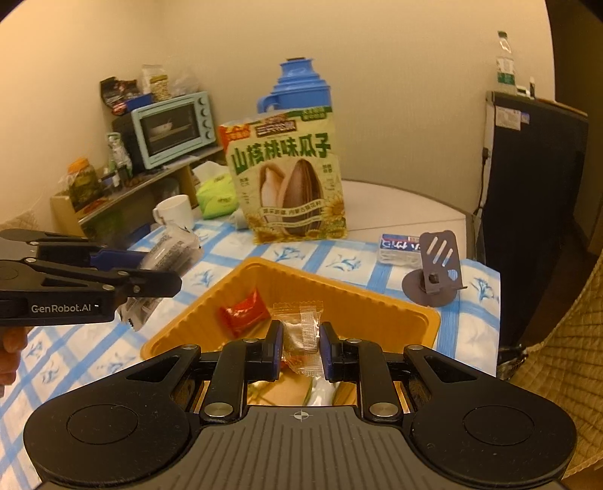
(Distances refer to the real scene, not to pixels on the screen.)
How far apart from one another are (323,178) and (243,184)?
141 mm

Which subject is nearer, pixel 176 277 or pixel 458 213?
pixel 176 277

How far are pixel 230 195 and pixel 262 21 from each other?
90.8 centimetres

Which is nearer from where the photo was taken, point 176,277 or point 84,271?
point 84,271

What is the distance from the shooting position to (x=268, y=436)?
49 millimetres

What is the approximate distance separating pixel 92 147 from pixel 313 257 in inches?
51.53

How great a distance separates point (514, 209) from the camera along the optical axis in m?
0.607

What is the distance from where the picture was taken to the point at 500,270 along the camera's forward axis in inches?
28.54

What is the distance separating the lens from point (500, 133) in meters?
0.534

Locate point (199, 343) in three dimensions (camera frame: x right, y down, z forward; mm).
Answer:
(-130, 105, 333)

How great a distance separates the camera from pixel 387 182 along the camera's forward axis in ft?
3.574

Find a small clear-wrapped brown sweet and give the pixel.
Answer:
(301, 332)

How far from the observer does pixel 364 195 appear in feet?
2.322

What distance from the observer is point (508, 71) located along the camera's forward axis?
1.813 ft

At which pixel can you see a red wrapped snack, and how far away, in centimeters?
(245,313), 35.2 centimeters

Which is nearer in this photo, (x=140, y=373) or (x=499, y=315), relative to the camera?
(x=140, y=373)

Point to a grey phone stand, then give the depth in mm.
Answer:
[433,274], 355 mm

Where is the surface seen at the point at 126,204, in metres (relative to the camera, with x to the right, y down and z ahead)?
(-0.953, -0.305, 1.301)

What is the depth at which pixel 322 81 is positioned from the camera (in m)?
0.489

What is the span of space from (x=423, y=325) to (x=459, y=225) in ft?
1.217
